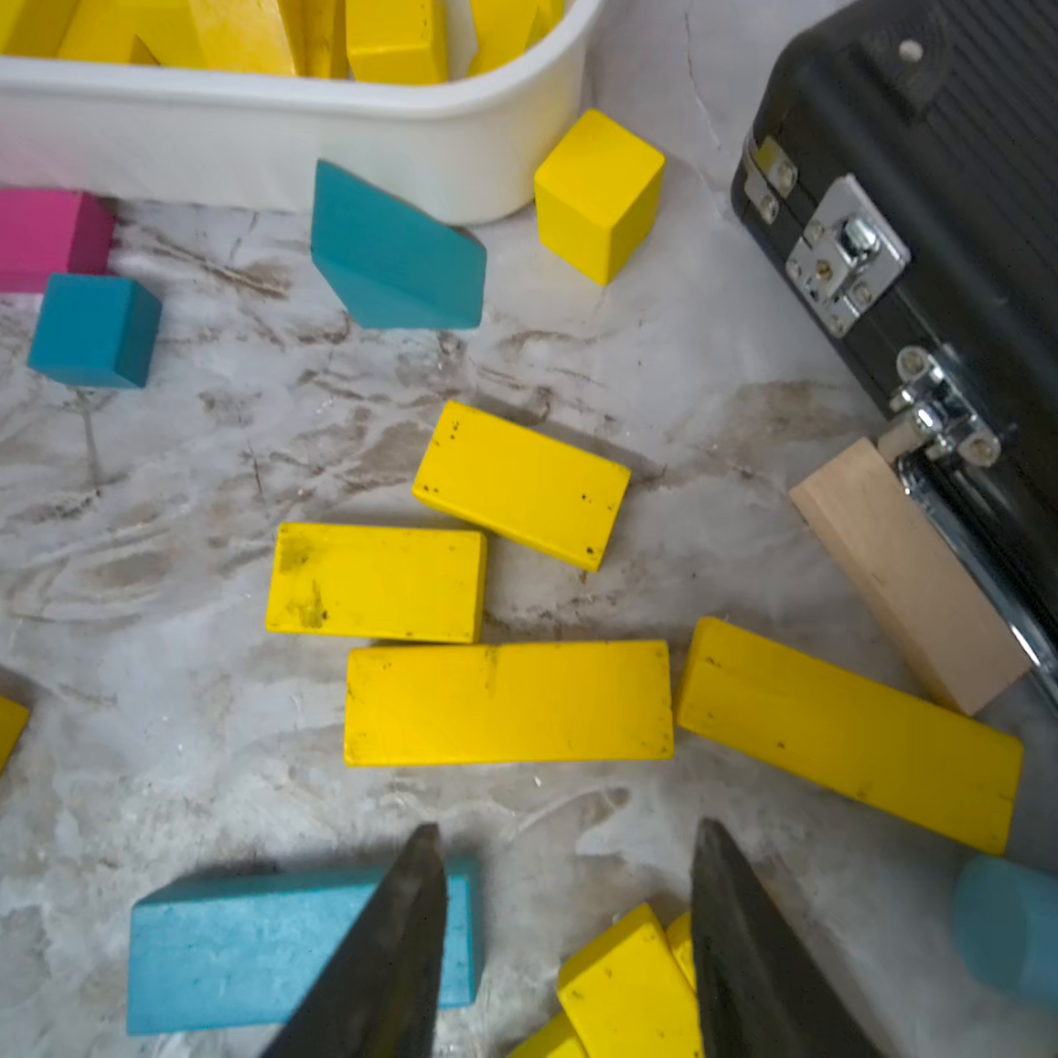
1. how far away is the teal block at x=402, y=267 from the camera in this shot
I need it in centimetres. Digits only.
18.9
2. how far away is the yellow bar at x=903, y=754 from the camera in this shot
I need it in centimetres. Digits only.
16.7
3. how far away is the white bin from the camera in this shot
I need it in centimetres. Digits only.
17.2
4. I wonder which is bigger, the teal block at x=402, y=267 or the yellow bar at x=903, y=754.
yellow bar
